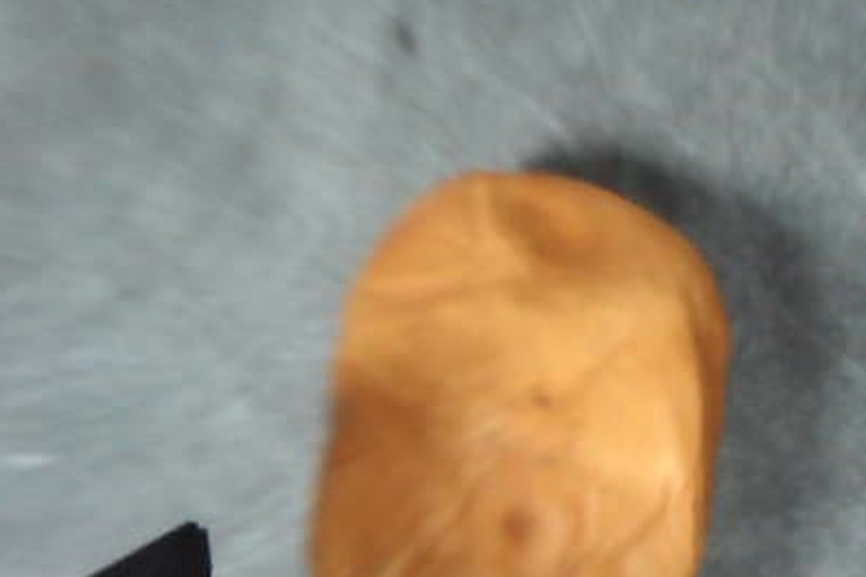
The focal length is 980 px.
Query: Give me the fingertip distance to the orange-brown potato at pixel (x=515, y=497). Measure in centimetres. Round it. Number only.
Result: 1
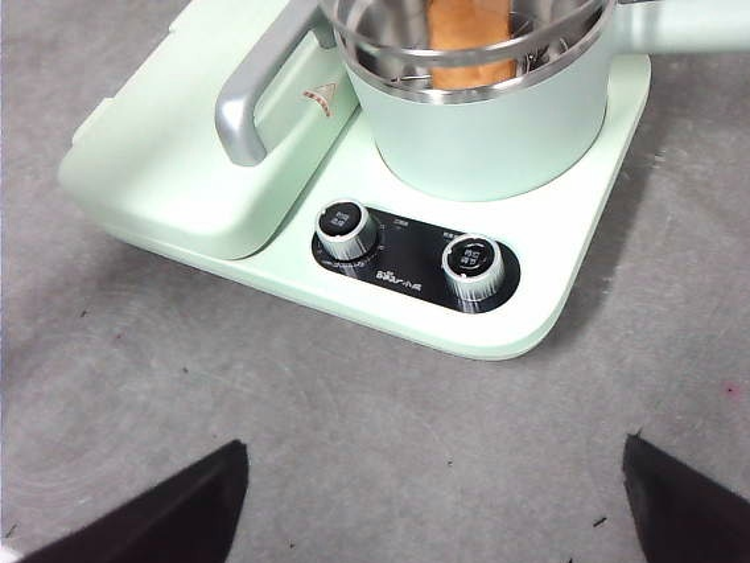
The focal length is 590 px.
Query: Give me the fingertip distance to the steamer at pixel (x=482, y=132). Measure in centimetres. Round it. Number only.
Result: 24
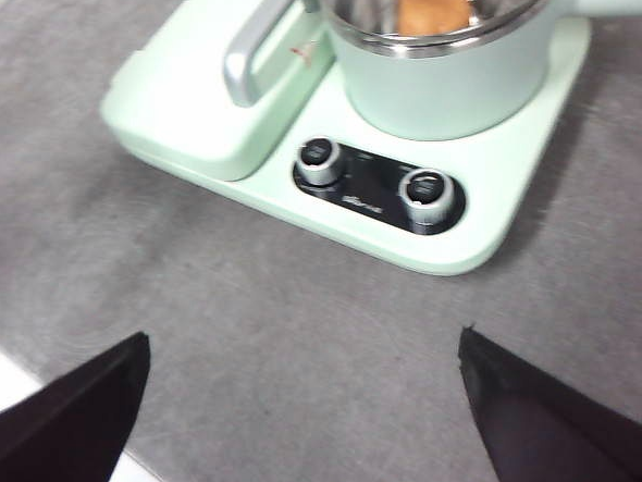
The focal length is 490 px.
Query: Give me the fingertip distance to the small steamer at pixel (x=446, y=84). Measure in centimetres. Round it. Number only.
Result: 25
